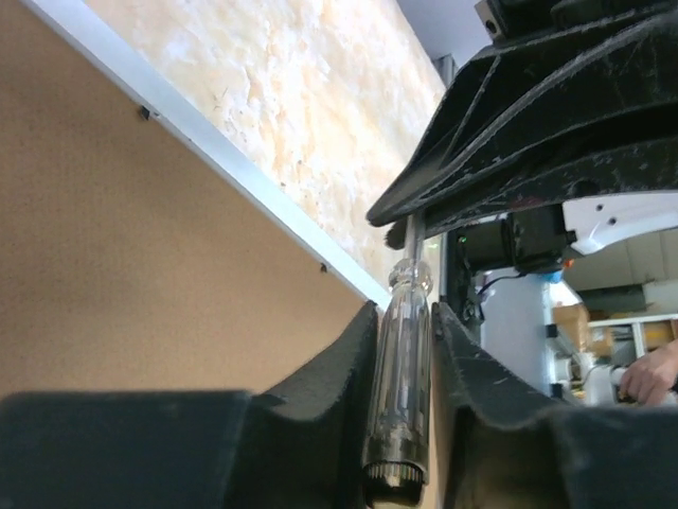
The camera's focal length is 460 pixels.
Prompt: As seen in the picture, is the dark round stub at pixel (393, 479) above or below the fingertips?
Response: below

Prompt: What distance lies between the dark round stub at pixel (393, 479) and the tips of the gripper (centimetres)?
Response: 6.5 centimetres

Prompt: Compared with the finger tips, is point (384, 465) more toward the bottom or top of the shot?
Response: bottom

